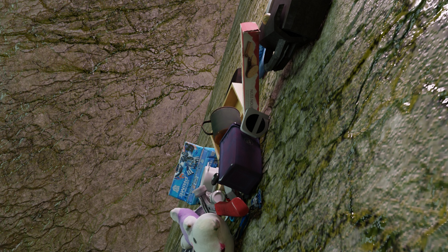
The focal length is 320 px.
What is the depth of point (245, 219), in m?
0.67
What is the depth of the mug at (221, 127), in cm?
87.2
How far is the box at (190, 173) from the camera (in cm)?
131.3
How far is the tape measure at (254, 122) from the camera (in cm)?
77.6
